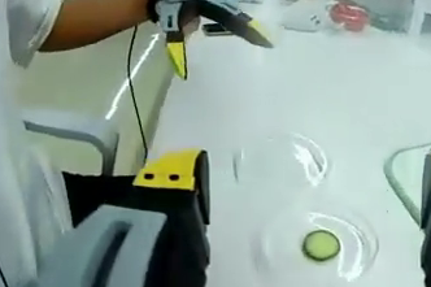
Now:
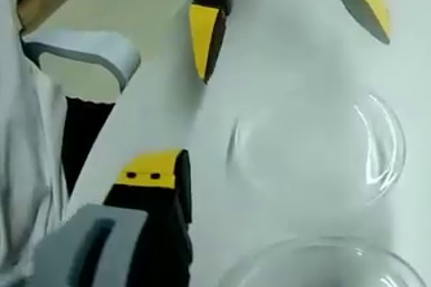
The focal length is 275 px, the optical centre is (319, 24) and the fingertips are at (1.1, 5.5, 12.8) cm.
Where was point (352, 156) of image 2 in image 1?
[298, 167]
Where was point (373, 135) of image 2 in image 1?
[307, 156]
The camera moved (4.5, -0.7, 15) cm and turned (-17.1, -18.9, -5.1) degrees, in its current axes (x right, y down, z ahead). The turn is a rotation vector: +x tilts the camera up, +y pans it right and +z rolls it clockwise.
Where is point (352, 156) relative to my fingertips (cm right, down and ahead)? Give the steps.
In image 1: (298, 167)
Lens distortion: too large to triangulate
Depth ≈ 16.0 cm
Right of the camera ≈ 2.1 cm
Down from the camera ≈ 8.4 cm
Offset = (right, down, depth) − fingertips = (2.1, 8.4, 16.0) − (1.1, 5.5, 12.8) = (1.0, 2.9, 3.2) cm
Between the fingers? no
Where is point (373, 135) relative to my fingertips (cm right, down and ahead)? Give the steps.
In image 1: (307, 156)
Lens distortion: too large to triangulate
Depth ≈ 17.4 cm
Right of the camera ≈ 3.7 cm
Down from the camera ≈ 7.6 cm
Offset = (right, down, depth) − fingertips = (3.7, 7.6, 17.4) − (1.1, 5.5, 12.8) = (2.6, 2.1, 4.6) cm
Between the fingers? no
